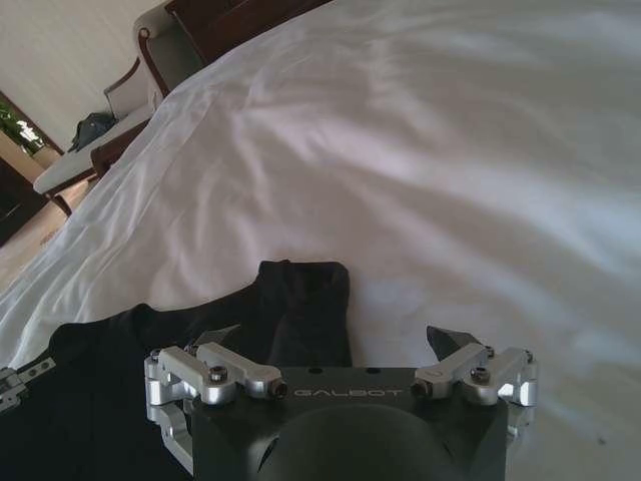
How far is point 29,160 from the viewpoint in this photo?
4.477 meters

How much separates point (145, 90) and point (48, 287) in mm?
3210

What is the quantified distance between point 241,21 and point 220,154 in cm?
236.9

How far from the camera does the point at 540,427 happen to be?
174 mm

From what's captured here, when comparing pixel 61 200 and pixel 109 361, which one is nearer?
pixel 109 361

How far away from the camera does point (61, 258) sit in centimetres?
65.5

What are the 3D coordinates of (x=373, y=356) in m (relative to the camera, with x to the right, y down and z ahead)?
(0.036, 0.071, 0.247)

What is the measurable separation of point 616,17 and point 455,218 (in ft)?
0.849

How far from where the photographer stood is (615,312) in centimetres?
19.5

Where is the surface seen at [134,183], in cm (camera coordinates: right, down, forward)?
(-35.2, -11.6, 75.5)

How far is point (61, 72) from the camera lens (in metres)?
3.394

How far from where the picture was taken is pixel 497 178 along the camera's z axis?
0.278 meters

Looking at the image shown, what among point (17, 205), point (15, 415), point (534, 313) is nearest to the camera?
point (534, 313)

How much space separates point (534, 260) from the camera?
234mm

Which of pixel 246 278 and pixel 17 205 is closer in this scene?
pixel 246 278

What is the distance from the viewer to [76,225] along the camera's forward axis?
753mm

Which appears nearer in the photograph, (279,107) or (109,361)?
(109,361)

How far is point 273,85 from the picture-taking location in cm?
71.0

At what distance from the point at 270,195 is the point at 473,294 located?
0.861ft

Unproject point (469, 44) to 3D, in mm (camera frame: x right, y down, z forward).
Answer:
(173, -226, 439)

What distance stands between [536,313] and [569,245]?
0.162ft

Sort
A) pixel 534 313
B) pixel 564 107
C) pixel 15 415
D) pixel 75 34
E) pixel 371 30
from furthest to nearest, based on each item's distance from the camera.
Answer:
pixel 75 34 > pixel 371 30 > pixel 15 415 > pixel 564 107 > pixel 534 313

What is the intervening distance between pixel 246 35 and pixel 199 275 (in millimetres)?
2619
